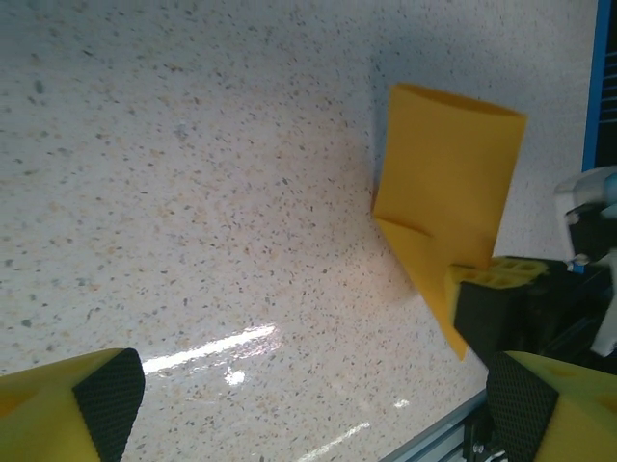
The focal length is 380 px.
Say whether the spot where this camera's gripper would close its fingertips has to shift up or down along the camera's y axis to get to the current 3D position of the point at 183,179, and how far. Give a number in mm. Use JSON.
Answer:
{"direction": "up", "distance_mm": 62}

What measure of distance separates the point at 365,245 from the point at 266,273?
0.094 meters

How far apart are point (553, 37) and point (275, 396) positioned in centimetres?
54.4

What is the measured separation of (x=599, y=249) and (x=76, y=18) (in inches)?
10.12

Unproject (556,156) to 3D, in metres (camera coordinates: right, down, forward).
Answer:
(0.353, -0.105, 0.528)

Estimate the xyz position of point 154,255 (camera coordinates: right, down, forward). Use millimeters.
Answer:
(-82, 13, 200)

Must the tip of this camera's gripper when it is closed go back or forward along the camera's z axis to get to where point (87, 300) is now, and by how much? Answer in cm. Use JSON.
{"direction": "forward", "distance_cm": 8.9}

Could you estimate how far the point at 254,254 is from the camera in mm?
239

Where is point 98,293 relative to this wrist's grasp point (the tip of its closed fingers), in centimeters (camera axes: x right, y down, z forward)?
(-10.6, -0.3, 9.2)

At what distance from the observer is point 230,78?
217 mm

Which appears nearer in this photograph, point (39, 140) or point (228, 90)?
point (39, 140)

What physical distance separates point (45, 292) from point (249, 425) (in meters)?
0.152

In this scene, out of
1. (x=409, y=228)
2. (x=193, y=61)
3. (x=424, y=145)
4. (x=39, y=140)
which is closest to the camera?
(x=39, y=140)

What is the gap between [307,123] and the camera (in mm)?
253

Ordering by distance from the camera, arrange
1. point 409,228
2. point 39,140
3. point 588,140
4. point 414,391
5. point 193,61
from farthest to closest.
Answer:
point 588,140
point 414,391
point 409,228
point 193,61
point 39,140

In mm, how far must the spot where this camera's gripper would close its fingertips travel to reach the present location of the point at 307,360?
192

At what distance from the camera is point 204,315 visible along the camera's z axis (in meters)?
0.222

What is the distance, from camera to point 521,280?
21.7cm

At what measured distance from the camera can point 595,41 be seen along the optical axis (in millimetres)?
574

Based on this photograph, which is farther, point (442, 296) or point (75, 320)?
point (442, 296)

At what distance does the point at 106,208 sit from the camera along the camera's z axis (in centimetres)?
18.4

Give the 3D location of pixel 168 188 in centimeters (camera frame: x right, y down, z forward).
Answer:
(-7.5, -2.3, 20.1)

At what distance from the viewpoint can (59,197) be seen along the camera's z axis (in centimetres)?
17.1

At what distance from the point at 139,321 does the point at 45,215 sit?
0.229 ft

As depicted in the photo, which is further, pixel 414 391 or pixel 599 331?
pixel 414 391

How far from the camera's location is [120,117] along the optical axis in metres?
0.183

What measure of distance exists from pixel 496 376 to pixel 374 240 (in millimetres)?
221
